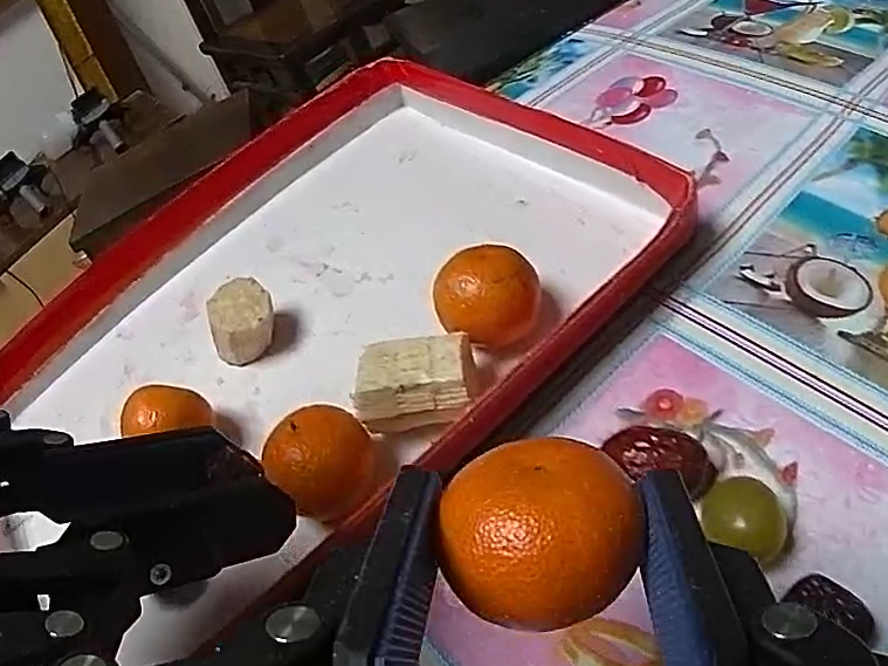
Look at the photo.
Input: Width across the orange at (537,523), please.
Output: about 3.2cm
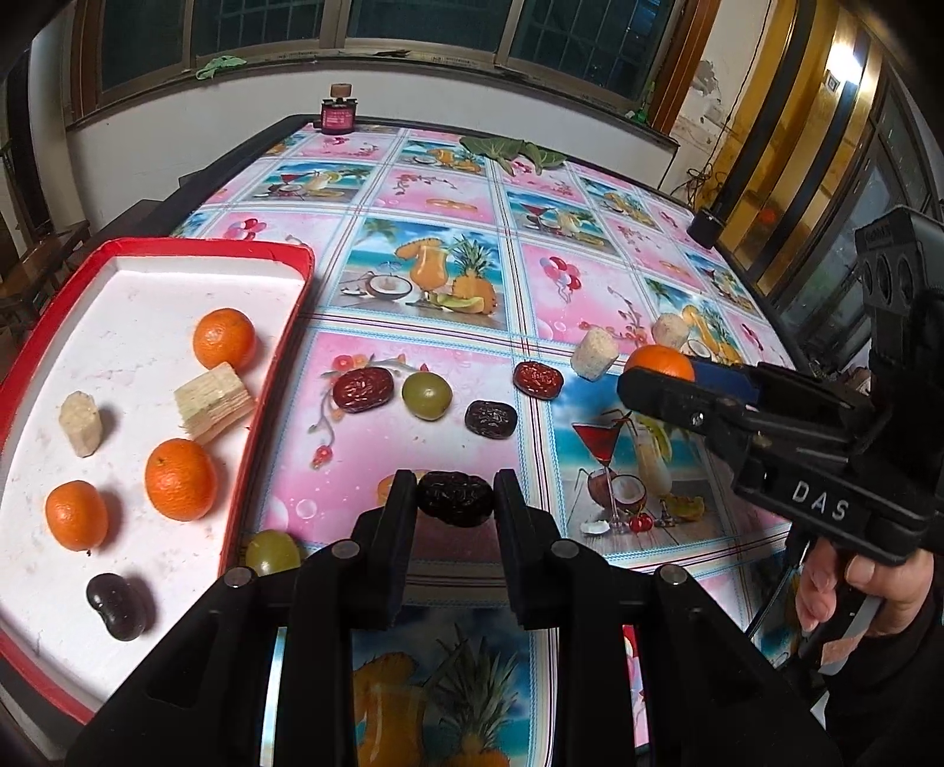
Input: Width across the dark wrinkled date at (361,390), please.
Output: about 2.1cm
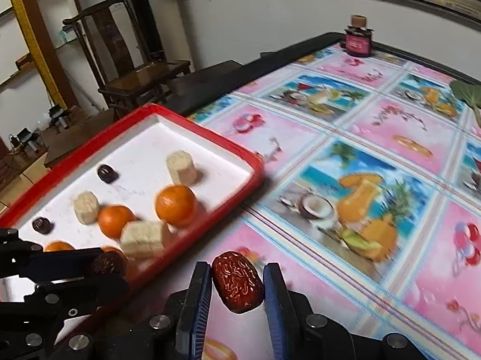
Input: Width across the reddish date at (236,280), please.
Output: about 1.9cm
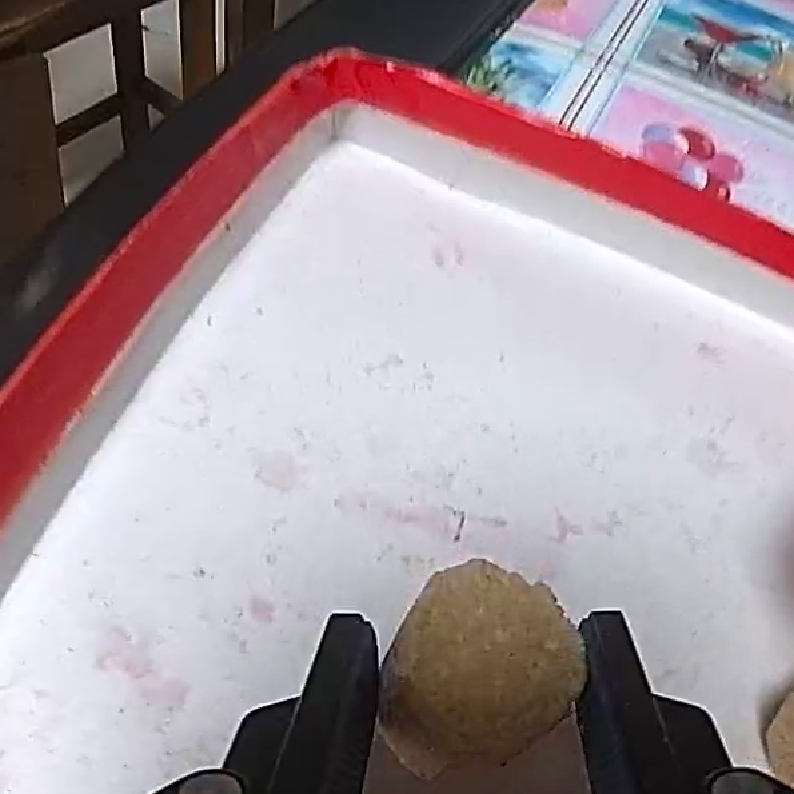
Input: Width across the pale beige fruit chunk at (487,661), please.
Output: about 2.6cm
